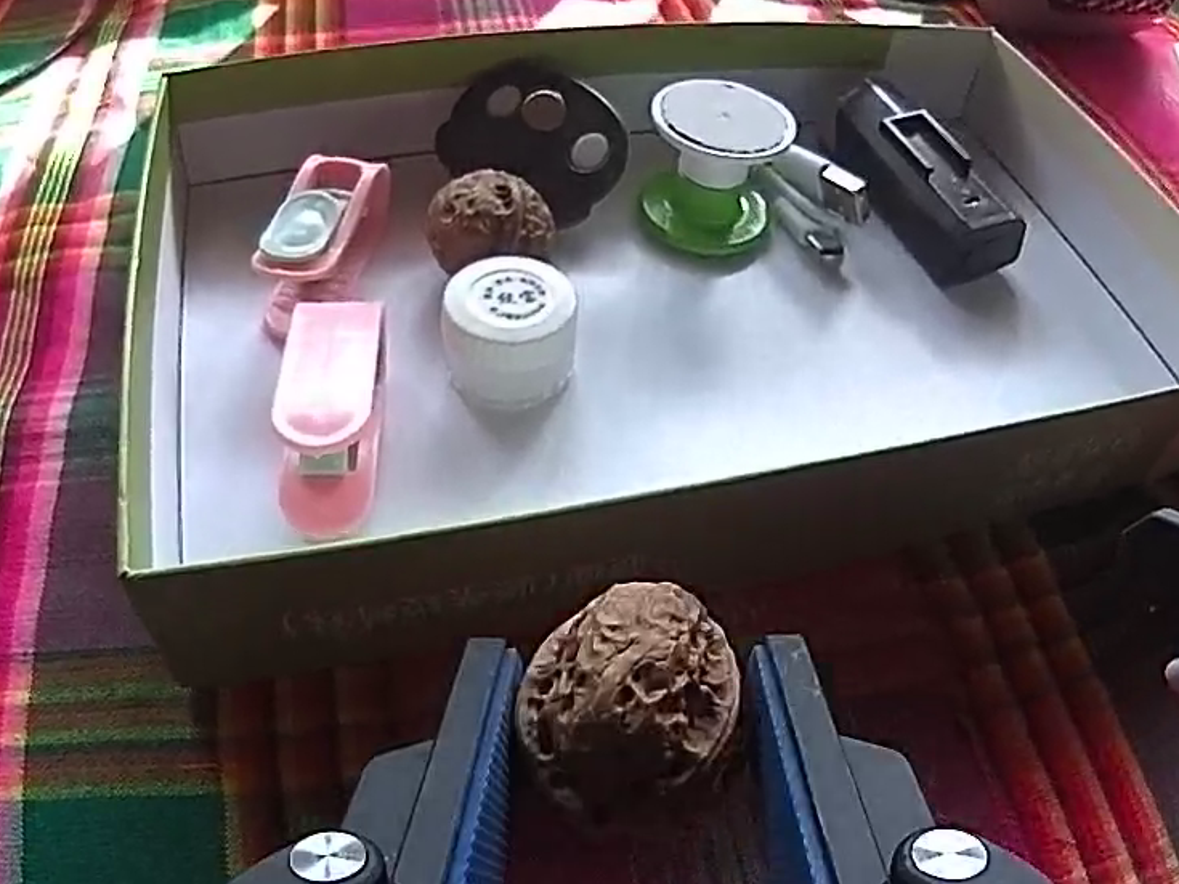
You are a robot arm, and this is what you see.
1. Suppose someone exchanges the positions of the black battery pack at pixel [929, 183] and the green-and-white spool at pixel [713, 167]; where would the black battery pack at pixel [929, 183] sit relative to the green-and-white spool at pixel [713, 167] in the photo, left or right?
left
2. Which half of the photo would a careless crop have to discard to lose the black battery pack at pixel [929, 183], right or left?
right
3. A curtain drawn sideways across the camera's view hides the green-and-white spool at pixel [713, 167] sooner than the white jar at pixel [512, 332]. Was it drawn from the right or left?
right
4. If a depth map placed the black battery pack at pixel [929, 183] at the distance where the brown walnut at pixel [627, 701] really is, would the mapped distance for the black battery pack at pixel [929, 183] be too high or too low?
too low
5. A laser rangefinder at the camera fires one pulse that strikes both the brown walnut at pixel [627, 701] and the black battery pack at pixel [929, 183]. Does the reflection off the brown walnut at pixel [627, 701] come back later?
no
